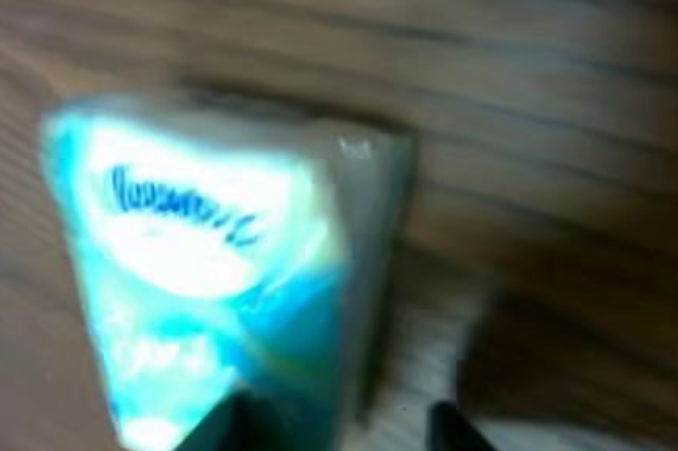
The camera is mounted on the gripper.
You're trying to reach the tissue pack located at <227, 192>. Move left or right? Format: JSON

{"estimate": "left"}

